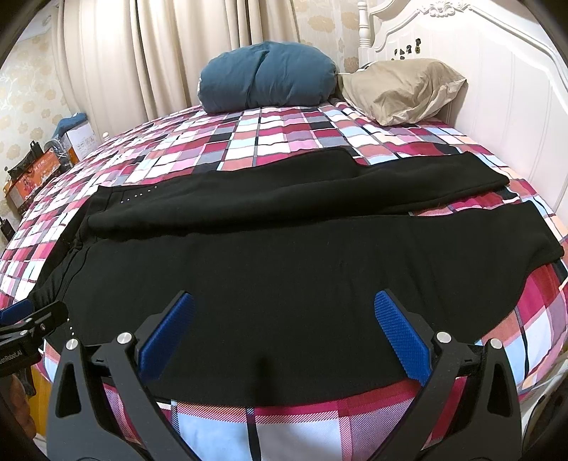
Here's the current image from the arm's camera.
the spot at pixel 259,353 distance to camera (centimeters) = 14
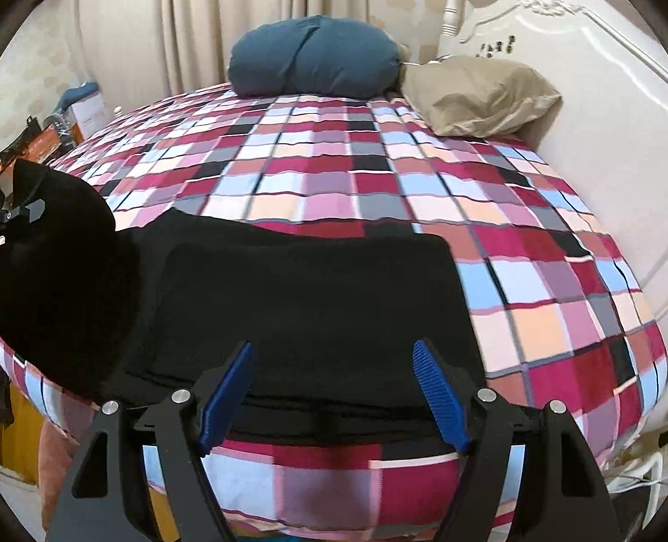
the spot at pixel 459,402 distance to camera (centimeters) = 7
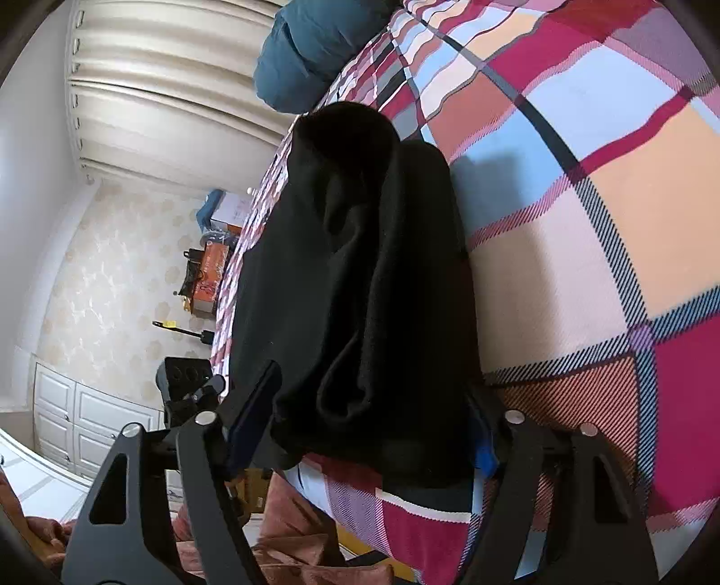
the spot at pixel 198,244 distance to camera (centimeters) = 218
